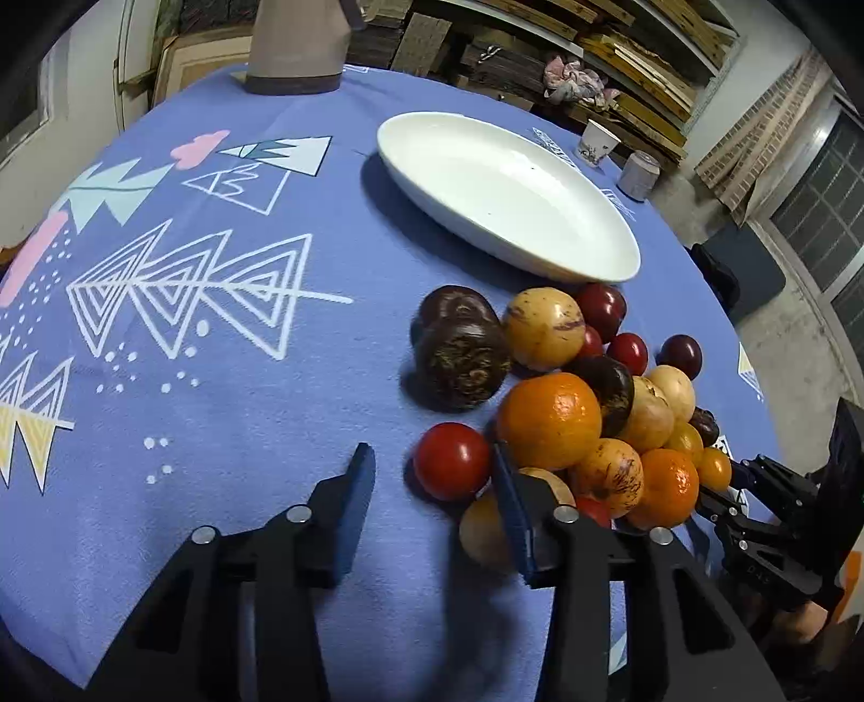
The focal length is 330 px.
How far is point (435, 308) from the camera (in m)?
0.156
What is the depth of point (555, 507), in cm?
8.2
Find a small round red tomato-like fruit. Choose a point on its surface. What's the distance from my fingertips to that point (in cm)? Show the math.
Where the fingertips would meet: at (432, 454), depth ≈ 13.1 cm
Small round red tomato-like fruit: at (452, 467), depth ≈ 11.4 cm
Forward = object depth - fingertip depth = 11.4 - 13.1 = -1.7 cm
Right of the fingertips ≈ 0.7 cm
Down from the fingertips ≈ 0.1 cm
Total distance = sqrt(forward^2 + right^2 + down^2) = sqrt((-1.7)^2 + 0.7^2 + 0.1^2) = 1.8 cm
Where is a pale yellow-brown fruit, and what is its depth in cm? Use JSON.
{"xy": [486, 527], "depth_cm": 10.3}
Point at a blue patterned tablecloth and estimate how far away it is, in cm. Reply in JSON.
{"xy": [227, 378], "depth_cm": 12.6}
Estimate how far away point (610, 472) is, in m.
0.126
